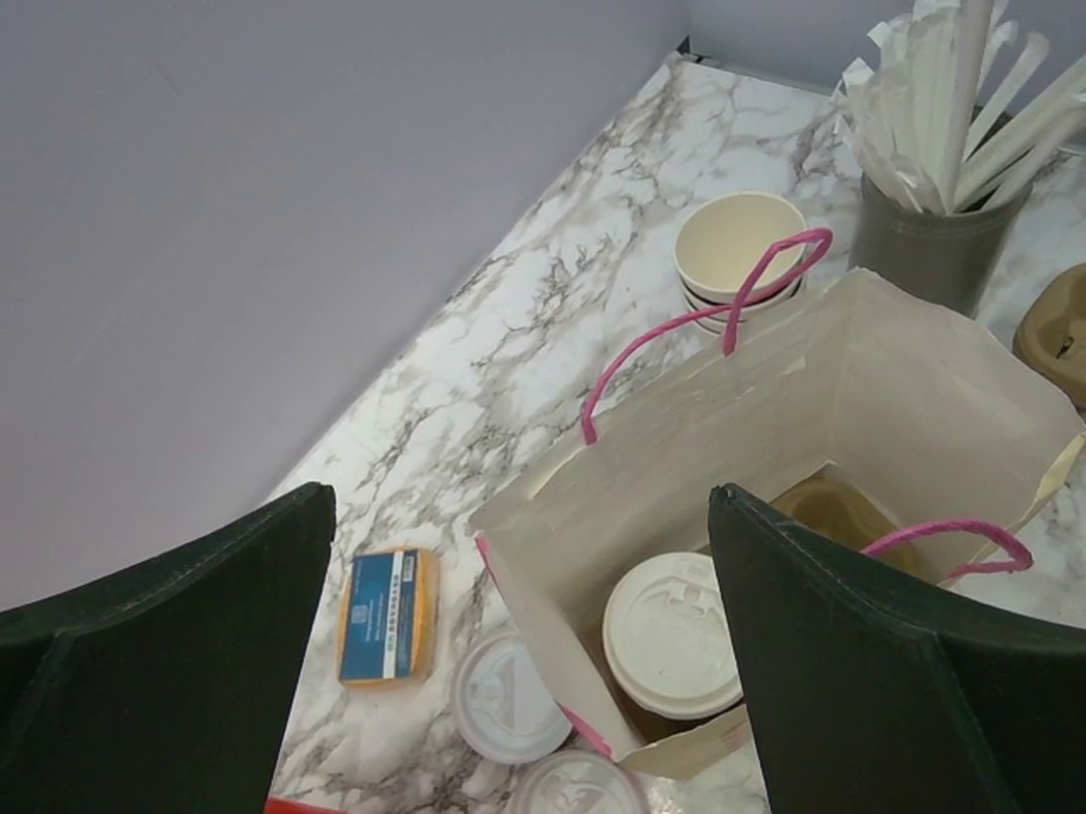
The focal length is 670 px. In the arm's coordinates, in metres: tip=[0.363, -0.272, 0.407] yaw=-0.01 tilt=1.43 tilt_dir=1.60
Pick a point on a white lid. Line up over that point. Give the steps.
White lid: at (506, 716)
Where the gripper would land: (661, 686)
Gap right in the image ≈ -0.127 m
Gap up in the image ≈ 0.004 m
Image right, in the arm's axes = (cos(yaw), sin(yaw)) = (cos(-0.01), sin(-0.01)) = (1.000, -0.010)
Image up, in the arm's axes = (-sin(yaw), cos(yaw)) = (0.010, 1.000)
Move = gap right · image right + gap up · image up = -0.127 · (1.000, -0.010) + 0.004 · (0.010, 1.000) = (-0.127, 0.005) m
Target = tip + move = (0.363, -0.272) + (-0.127, 0.005) = (0.236, -0.267) m
Distance to move = √((-0.127)² + 0.005²) = 0.127 m
Already lined up (within 0.02 m)? 0.127 ≥ 0.02, so no
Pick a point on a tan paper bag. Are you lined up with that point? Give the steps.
Tan paper bag: at (861, 380)
Where the gripper would land: (661, 686)
Gap right in the image ≈ 0.125 m
Gap up in the image ≈ 0.137 m
Image right, in the arm's axes = (cos(yaw), sin(yaw)) = (cos(-0.01), sin(-0.01)) = (1.000, -0.010)
Image up, in the arm's axes = (-sin(yaw), cos(yaw)) = (0.010, 1.000)
Move = gap right · image right + gap up · image up = 0.125 · (1.000, -0.010) + 0.137 · (0.010, 1.000) = (0.126, 0.136) m
Target = tip + move = (0.363, -0.272) + (0.126, 0.136) = (0.489, -0.136) m
Distance to move = √(0.126² + 0.136²) = 0.185 m
Lined up (within 0.02 m)? 0.185 ≥ 0.02, so no
